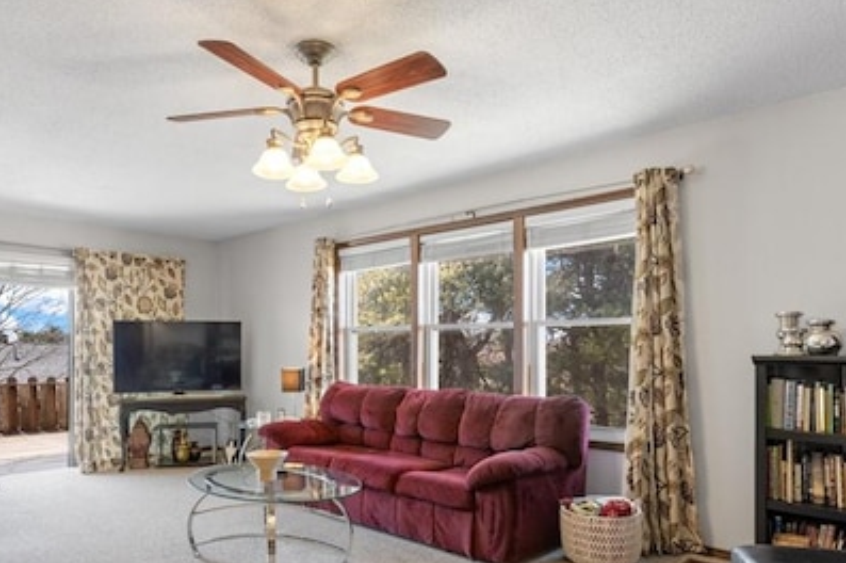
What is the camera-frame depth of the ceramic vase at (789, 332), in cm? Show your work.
Edge pixels: (789, 310), (790, 354)
Real size across the line of sight ≈ 22.4 cm
Apparent size = sqrt((790 - 789)^2 + (354 - 310)^2) = 44 px
Focal length ≈ 650 px
Depth = focal length * real size / apparent size = 650 * 22.4 / 44 = 330.9 cm
